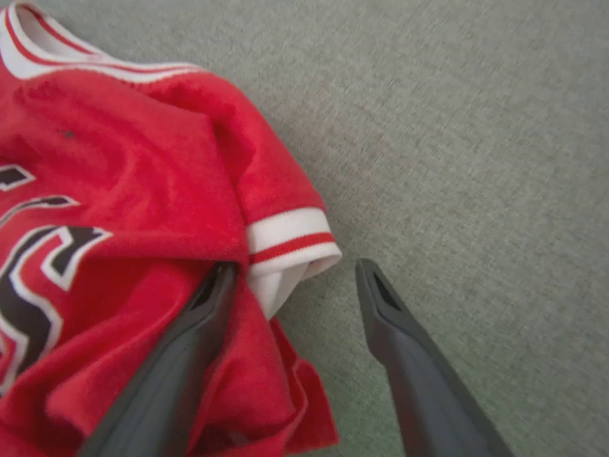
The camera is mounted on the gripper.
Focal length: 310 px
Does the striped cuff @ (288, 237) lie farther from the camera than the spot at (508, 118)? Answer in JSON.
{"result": false}
